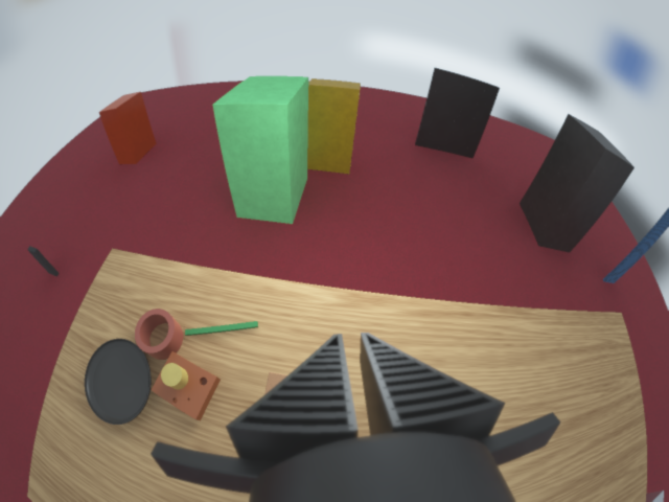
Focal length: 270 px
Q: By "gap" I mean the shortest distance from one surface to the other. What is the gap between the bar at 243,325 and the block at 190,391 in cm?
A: ~5 cm.
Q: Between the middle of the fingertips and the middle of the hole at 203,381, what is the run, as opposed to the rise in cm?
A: ~24 cm.
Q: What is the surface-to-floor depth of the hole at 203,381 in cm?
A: ~1 cm.
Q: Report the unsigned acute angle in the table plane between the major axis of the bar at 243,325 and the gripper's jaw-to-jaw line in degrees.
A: ~11°.
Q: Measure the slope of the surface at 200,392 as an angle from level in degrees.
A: ~0°.
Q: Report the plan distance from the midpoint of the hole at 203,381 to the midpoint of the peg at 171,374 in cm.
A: ~6 cm.
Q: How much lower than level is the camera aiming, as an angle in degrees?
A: ~51°.
